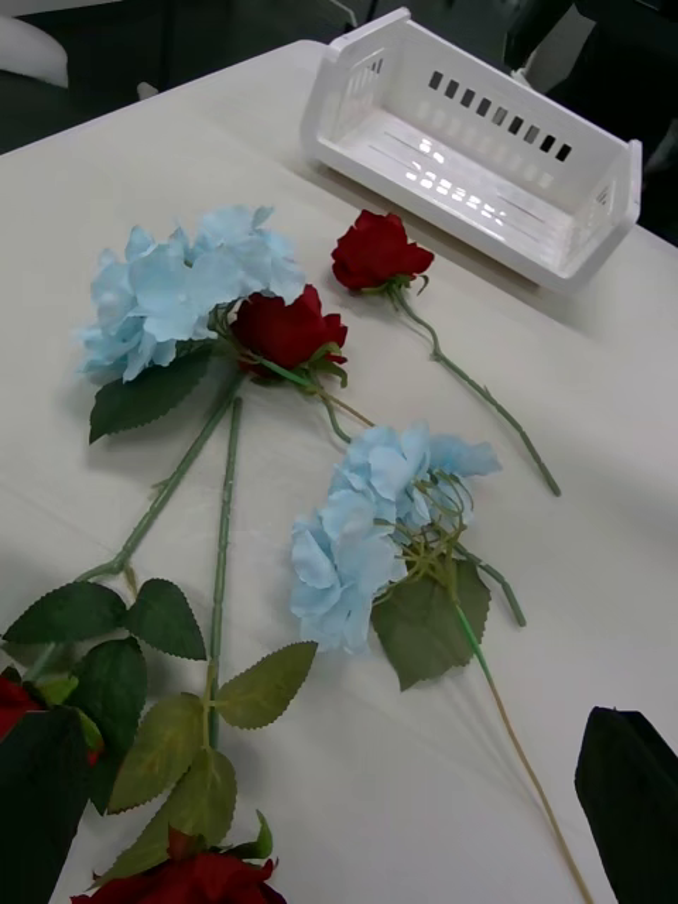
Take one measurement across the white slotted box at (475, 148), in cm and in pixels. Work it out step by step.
Actual size ≈ 36.6 cm
Edge pixels: (322, 63), (627, 232)
Size in pixels = √((627 − 322)² + (232 − 63)²) = 349 px
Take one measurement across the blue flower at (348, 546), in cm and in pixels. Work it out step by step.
Actual size ≈ 8.8 cm
Edge pixels: (345, 647), (351, 490)
Size in pixels = √((351 − 345)² + (647 − 490)²) = 157 px
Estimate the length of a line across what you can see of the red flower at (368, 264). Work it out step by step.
Actual size ≈ 7.6 cm
Edge pixels: (345, 286), (404, 231)
Size in pixels = √((404 − 345)² + (286 − 231)²) = 81 px
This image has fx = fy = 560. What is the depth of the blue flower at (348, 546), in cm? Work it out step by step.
Distance from the camera = focal length × actual size ÷ size in pixels = 560 × 8.8 ÷ 157 = 31.4 cm
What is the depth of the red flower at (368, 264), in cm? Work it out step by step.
Distance from the camera = focal length × actual size ÷ size in pixels = 560 × 7.6 ÷ 81 = 52.5 cm
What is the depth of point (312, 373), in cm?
43.3
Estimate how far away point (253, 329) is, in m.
0.41
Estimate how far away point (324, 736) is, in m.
0.30
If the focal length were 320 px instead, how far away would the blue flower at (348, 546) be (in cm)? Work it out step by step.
Distance from the camera = focal length × actual size ÷ size in pixels = 320 × 8.8 ÷ 157 = 17.9 cm
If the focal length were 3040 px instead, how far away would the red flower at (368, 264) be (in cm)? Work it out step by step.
Distance from the camera = focal length × actual size ÷ size in pixels = 3040 × 7.6 ÷ 81 = 285.2 cm
